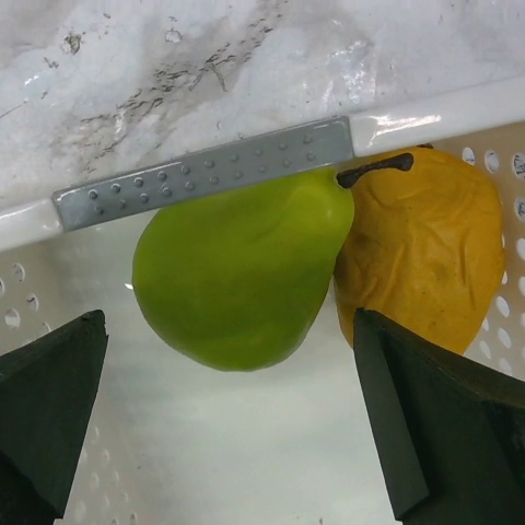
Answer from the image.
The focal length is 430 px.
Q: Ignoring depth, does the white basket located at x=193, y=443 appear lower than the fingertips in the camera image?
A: yes
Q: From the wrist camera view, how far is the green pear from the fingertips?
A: around 2.6 centimetres
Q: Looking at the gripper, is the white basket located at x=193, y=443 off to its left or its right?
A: left
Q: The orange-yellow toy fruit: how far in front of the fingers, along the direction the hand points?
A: around 1.2 centimetres
